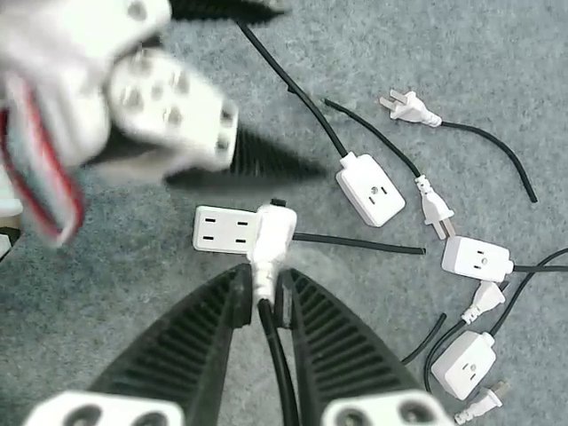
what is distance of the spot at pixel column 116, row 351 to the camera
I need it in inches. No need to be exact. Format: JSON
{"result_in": 11}
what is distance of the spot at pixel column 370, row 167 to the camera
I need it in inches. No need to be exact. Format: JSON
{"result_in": 12}
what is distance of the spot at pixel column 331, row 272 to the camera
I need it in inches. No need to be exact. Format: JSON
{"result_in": 12}
